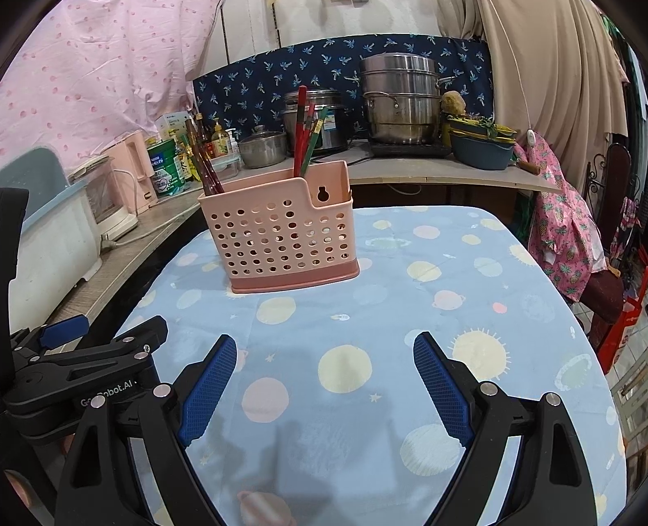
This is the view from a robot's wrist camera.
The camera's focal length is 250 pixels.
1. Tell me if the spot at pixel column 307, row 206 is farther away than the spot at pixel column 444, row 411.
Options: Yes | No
Yes
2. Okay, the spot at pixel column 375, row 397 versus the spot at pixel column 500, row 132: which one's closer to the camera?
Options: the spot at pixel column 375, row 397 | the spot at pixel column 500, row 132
the spot at pixel column 375, row 397
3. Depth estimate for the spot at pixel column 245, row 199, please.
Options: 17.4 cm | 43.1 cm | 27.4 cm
27.4 cm
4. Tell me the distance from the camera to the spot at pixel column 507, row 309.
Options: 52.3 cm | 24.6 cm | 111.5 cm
24.6 cm
